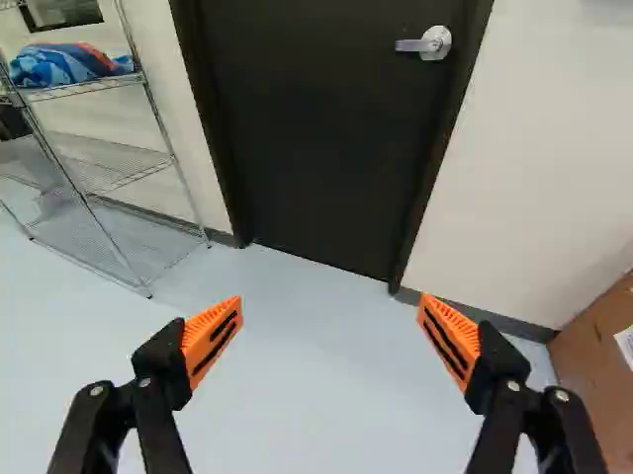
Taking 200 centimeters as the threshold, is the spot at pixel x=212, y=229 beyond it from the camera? No.
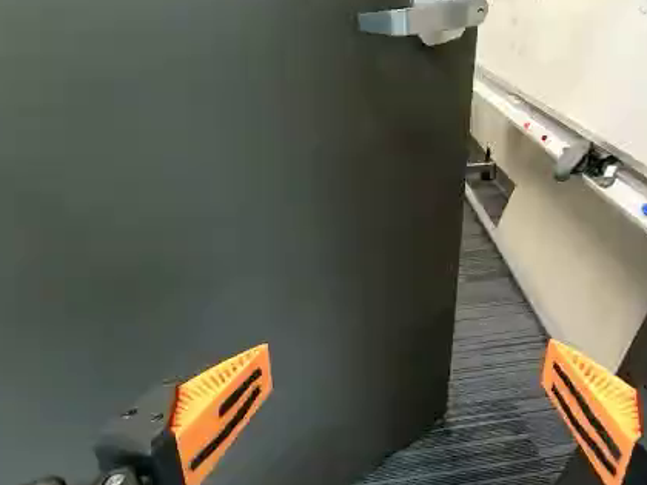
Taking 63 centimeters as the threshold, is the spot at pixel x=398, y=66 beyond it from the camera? No.
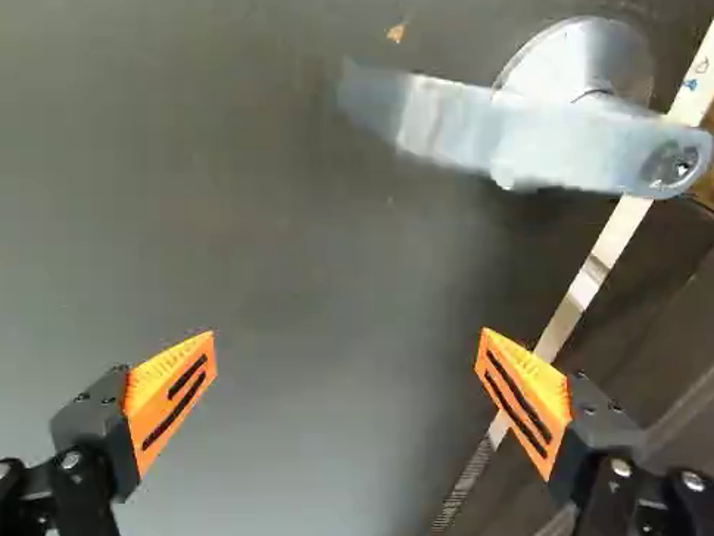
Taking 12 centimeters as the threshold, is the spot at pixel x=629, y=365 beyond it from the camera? Yes.
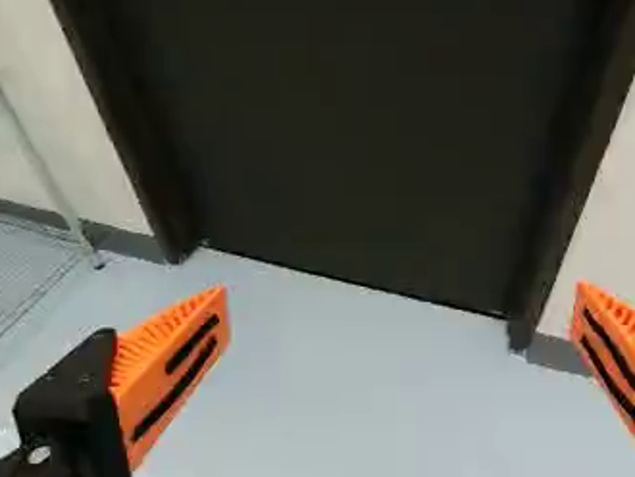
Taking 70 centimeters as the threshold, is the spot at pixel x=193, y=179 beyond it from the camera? Yes.
